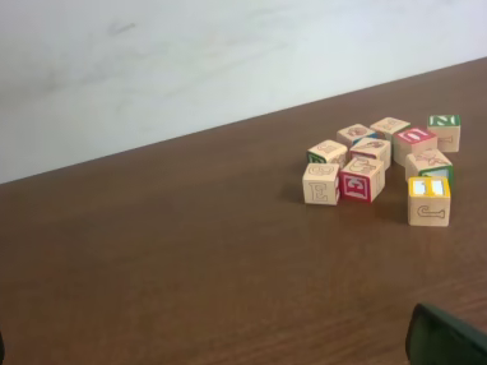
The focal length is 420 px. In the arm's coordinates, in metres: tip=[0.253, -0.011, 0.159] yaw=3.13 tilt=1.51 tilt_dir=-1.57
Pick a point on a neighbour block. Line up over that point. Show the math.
Neighbour block: pixel (428, 188)
Where the gripper would land: below the image
Offset right in the image ≈ 0.157 m
Offset up in the image ≈ 0.229 m
Image right, in the arm's axes = (cos(yaw), sin(yaw)) = (cos(3.13), sin(3.13)) = (-1.000, 0.012)
Image up, in the arm's axes = (-sin(yaw), cos(yaw)) = (-0.012, -1.000)
Move = offset right * image right + offset up * image up = 0.157 * (-1.000, 0.012) + 0.229 * (-0.012, -1.000) = (-0.160, -0.227) m
Target = tip + move = (0.253, -0.011) + (-0.160, -0.227) = (0.093, -0.238) m
Distance to move = sqrt((-0.160)^2 + (-0.227)^2) = 0.278 m
Lined up already (within 0.02 m)? 0.278 >= 0.02, so no
